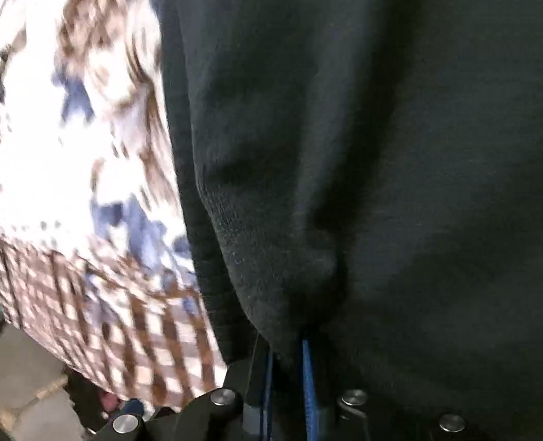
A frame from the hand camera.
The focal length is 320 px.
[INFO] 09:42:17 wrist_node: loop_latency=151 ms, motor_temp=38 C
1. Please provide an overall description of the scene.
A dark, nearly black piece of fabric with soft folds covers most of the view. To its left lies a patterned cloth in white, brown and blue, and the black fingers of a gripper are visible at the bottom edge.
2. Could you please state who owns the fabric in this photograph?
The owner of the fabric cannot be determined from the photograph.
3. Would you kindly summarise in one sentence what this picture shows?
The picture shows a close view of a gripper at a dark, folded fabric lying beside a multicoloured patterned cloth.
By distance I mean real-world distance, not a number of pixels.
4. Could you work out the distance between the spot at pixel (x=450, y=99) and the spot at pixel (x=177, y=235)? A rough figure will do.
20cm
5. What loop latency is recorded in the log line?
151 ms
6. From the camera, how far is the garment at (x=418, y=136)? A rough figure will do.
12cm
